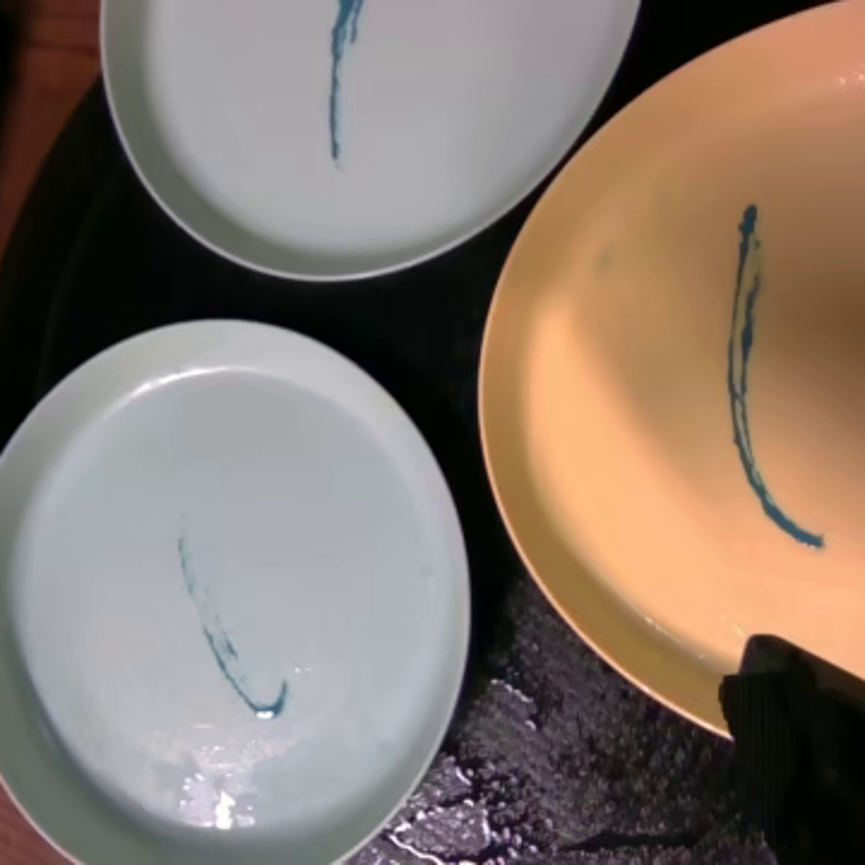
- Is the wet black tray seen at (577, 777) out of reach for the gripper fingertips if they can only go 37 centimeters in a straight line? (yes/no)
= no
- Which way along the image's horizontal axis does the yellow plate seen at (791, 380) need to go to meet the wet black tray seen at (577, 777)? Reply with left or right.
= left
- In this wrist photo, which way must the blue squiggle seen at (743, 323) be shifted sideways to sit at the horizontal centre?
= left
- Vertical direction only, in the image: which way is the wet black tray seen at (577, 777) from the yellow plate seen at (791, 380), up or down?
= down
